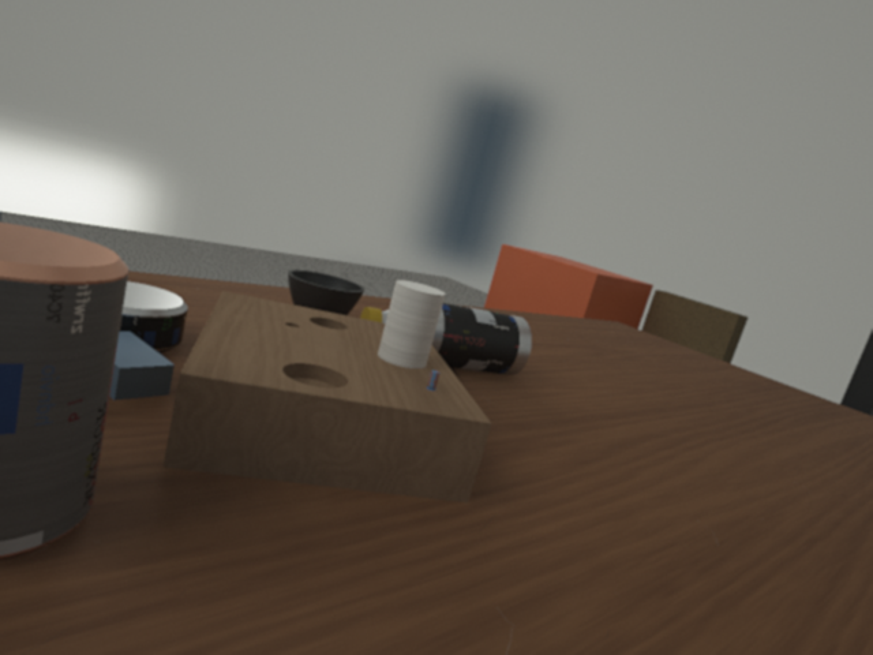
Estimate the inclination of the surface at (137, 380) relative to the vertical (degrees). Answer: 0°.
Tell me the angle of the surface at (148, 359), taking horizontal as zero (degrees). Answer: 1°.
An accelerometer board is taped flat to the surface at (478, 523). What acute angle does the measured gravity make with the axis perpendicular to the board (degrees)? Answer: 0°.
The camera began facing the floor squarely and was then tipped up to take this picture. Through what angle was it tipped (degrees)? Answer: 78°.
